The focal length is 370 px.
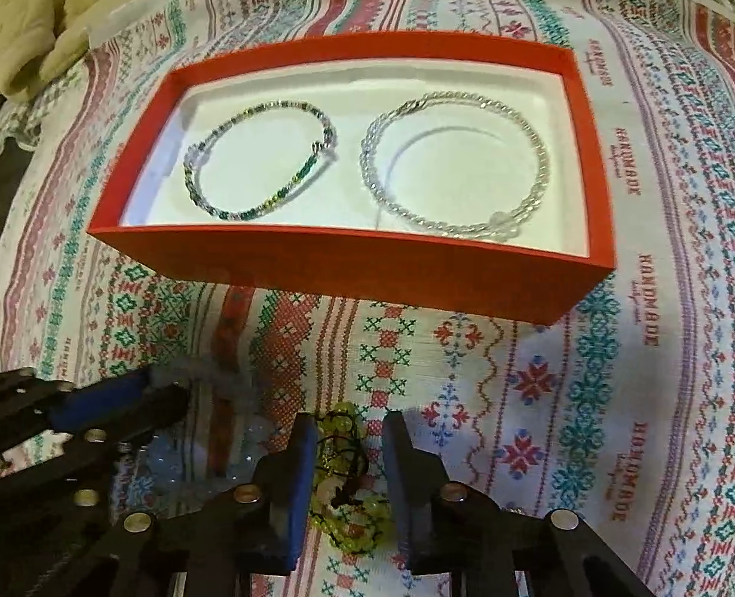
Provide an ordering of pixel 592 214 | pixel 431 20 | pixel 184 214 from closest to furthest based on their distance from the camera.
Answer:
pixel 592 214 → pixel 184 214 → pixel 431 20

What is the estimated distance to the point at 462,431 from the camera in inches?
4.85

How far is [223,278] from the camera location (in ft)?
0.48

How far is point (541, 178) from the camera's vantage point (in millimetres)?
106

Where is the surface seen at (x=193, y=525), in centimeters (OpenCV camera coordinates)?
(-3.8, 5.0, 6.4)

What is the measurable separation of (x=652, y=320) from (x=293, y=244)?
137 mm

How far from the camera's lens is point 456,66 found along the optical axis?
11.9cm

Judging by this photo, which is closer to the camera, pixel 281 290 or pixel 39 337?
pixel 281 290

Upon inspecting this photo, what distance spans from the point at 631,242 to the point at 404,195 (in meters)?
0.10

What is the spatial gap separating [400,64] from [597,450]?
0.17 m

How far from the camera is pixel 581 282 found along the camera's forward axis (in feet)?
0.28

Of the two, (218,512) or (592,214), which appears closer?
(218,512)

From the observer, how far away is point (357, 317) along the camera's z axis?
14.0cm

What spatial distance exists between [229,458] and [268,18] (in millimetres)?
312

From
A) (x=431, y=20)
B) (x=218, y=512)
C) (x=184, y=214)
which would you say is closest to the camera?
(x=218, y=512)

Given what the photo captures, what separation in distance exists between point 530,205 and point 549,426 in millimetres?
77

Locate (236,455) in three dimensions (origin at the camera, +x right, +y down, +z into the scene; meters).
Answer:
(-0.054, 0.064, 0.136)

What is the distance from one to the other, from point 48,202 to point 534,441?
415 mm

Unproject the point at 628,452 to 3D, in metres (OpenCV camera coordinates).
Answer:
(0.101, 0.055, 0.106)

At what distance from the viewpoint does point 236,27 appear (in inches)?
9.01

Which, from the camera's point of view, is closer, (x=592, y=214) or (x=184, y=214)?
(x=592, y=214)

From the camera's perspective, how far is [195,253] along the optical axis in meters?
0.12

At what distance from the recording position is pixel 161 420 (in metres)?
0.12
